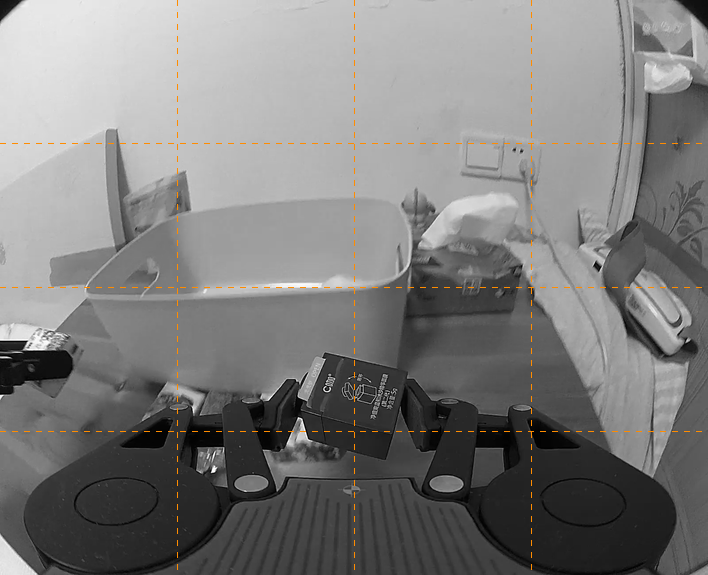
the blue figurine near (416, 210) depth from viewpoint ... 0.556 m.
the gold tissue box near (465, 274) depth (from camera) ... 0.327 m.
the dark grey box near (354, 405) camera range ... 0.116 m.
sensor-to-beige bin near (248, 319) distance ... 0.209 m.
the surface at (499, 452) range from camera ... 0.219 m.
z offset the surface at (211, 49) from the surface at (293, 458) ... 0.242 m.
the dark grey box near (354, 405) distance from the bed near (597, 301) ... 0.405 m.
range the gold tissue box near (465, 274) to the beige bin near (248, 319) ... 0.224 m.
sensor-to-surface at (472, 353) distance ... 0.311 m.
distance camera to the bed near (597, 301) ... 0.352 m.
